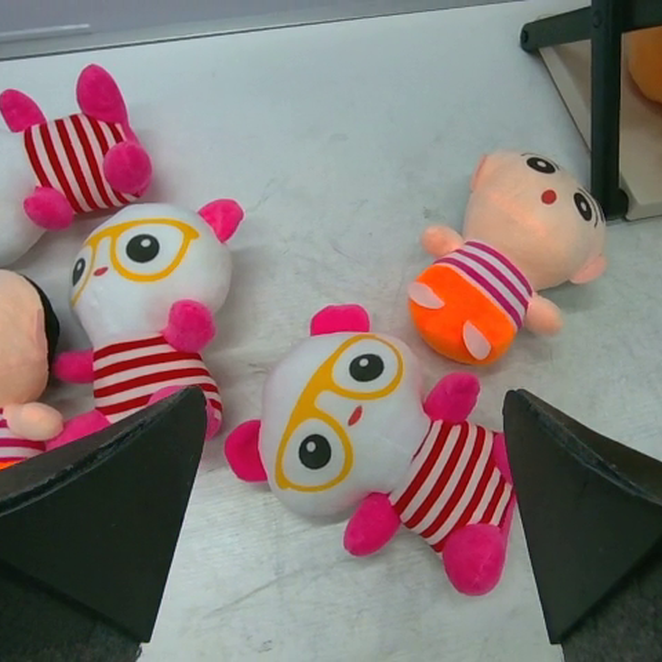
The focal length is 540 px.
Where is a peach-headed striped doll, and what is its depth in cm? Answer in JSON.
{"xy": [533, 237], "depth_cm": 37.6}
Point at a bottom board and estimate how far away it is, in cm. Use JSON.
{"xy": [661, 178], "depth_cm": 47.6}
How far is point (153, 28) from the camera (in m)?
0.569
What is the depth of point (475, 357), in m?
0.369
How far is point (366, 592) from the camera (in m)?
0.362
